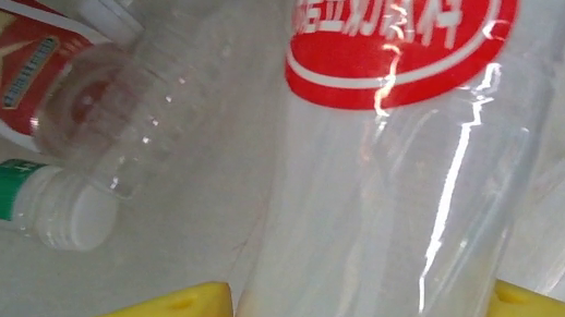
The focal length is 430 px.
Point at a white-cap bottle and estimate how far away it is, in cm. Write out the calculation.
Pixel: (45, 202)
Edges: (39, 238), (63, 169)
Apparent span = sqrt((63 - 39)**2 + (238 - 169)**2) = 73 px
Actual span ~ 3.5 cm
Depth = focal length * actual span / apparent span = 430 * 3.5 / 73 = 20.6 cm
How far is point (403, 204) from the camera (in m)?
0.063
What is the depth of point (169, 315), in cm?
7.2
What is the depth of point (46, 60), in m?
0.193
